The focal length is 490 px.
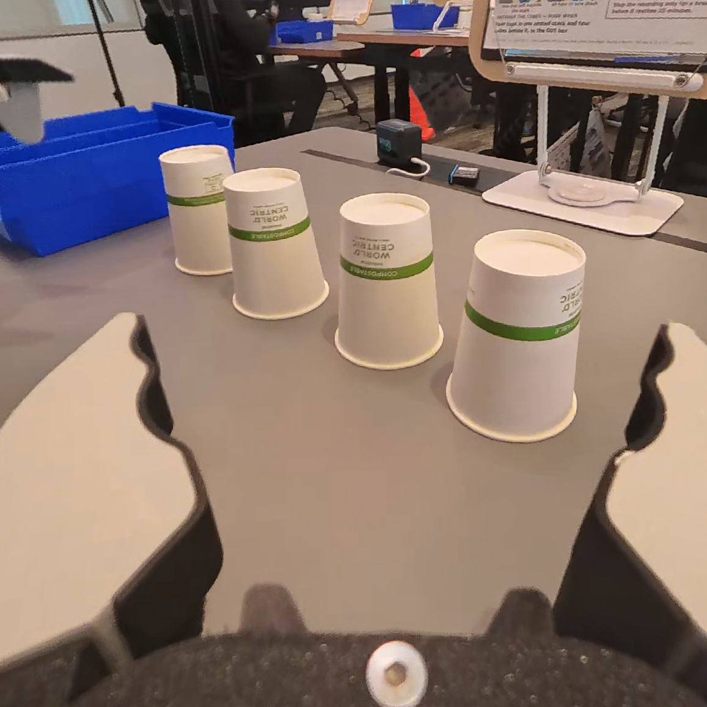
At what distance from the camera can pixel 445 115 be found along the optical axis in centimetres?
297.6

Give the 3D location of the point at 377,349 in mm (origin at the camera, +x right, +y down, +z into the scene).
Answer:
(22, -4, 367)

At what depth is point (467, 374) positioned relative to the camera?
0.31 meters

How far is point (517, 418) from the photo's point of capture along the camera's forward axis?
0.973ft

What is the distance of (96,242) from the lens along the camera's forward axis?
614 mm

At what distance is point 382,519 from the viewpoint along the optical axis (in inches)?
10.67

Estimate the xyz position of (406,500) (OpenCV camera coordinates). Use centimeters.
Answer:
(3.3, 8.2, 27.9)

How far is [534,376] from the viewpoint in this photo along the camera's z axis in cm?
28.0

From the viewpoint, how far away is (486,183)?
27.55 inches

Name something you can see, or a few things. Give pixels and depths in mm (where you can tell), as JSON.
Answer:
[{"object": "white stand", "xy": [585, 193], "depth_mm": 616}, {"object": "white cable", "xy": [420, 165]}, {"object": "grey tabletop", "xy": [335, 498], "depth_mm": 285}]

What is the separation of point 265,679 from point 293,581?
213mm

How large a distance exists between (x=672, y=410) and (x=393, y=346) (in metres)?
0.28

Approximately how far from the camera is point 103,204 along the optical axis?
60.3 cm

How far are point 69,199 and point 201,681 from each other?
0.63m
